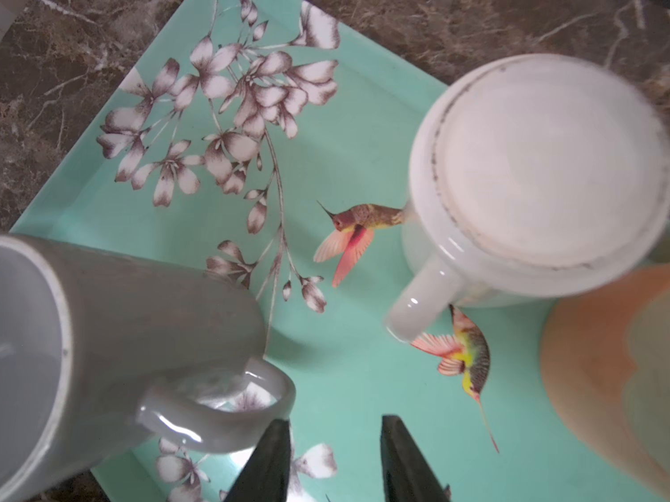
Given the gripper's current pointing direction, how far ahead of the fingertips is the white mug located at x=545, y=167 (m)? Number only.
0.036
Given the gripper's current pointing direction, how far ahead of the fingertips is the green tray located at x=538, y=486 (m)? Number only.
0.024
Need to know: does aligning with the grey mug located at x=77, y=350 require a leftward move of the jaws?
Yes.
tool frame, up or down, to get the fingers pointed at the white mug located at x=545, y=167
up
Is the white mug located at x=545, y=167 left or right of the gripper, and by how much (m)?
right 0.069
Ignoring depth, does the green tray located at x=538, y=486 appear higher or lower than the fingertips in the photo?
Lower.
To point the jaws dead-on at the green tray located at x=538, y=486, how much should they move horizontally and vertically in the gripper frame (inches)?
right 4.1, then down 3.0
